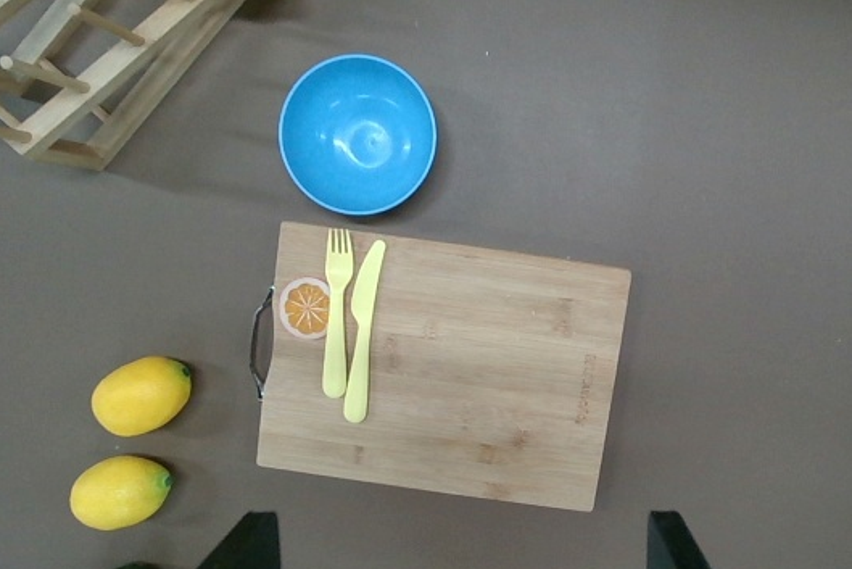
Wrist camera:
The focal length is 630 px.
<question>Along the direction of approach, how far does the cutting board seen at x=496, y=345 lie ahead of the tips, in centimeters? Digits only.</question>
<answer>42.6</answer>
